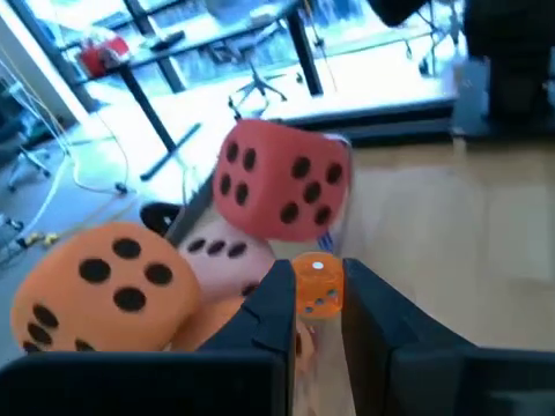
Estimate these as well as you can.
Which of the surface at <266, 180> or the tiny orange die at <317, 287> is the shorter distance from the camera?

the tiny orange die at <317, 287>

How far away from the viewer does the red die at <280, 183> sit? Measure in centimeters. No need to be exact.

It's roughly 26 cm from the lens.

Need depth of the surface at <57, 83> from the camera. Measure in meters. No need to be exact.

4.00 m.

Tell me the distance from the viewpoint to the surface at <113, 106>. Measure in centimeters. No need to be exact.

That's 412 cm.

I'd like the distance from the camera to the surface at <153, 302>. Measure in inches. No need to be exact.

It's roughly 8 in from the lens.

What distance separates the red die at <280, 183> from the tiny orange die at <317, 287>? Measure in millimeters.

Somewhere around 162 mm.

